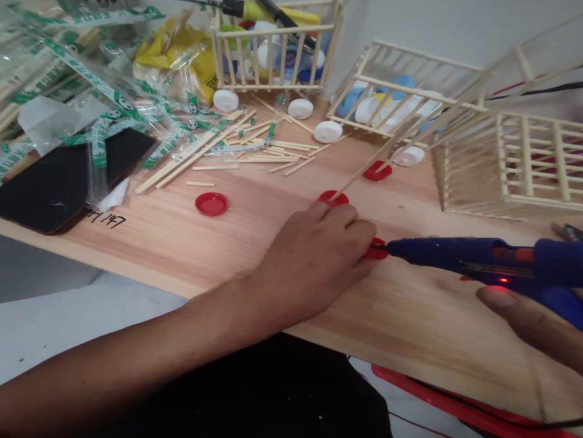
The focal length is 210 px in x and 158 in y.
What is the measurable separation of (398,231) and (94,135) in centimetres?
34.2

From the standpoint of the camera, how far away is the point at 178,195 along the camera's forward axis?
0.698 ft

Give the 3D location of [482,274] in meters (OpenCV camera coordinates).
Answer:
(0.119, 0.047, 0.157)

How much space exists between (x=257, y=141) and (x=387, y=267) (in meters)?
0.241

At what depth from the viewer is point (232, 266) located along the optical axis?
195 millimetres

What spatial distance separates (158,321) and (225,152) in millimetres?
231

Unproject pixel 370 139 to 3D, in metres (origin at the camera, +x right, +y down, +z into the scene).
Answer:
(0.102, -0.140, 0.305)

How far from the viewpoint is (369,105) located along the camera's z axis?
0.804ft

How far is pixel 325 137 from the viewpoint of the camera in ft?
0.879

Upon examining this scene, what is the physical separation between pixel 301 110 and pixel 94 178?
258 millimetres

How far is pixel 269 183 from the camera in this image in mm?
245

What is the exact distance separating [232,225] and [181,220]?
0.171 ft

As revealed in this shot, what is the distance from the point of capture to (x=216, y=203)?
8.24 inches

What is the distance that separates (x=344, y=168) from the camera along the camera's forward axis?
282 mm

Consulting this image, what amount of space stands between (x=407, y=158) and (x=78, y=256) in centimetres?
37.9

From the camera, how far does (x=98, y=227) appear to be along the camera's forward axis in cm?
17.9

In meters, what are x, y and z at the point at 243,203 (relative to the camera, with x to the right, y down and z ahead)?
(-0.053, -0.022, 0.227)

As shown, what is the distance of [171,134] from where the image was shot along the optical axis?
216mm
